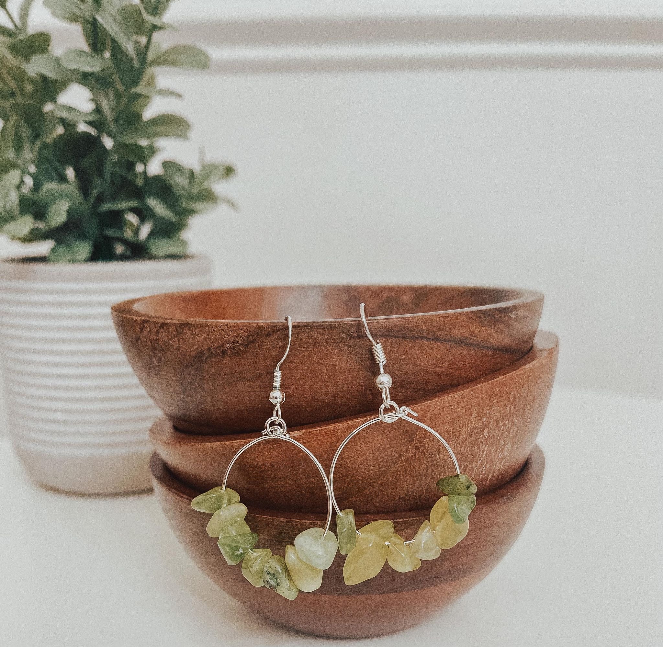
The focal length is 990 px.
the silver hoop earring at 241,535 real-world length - 2.4 in.
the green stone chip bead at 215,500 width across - 0.2 in.
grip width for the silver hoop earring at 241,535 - 1.1 in.
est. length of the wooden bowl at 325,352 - 3.7 in.
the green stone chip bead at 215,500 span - 0.4 in.
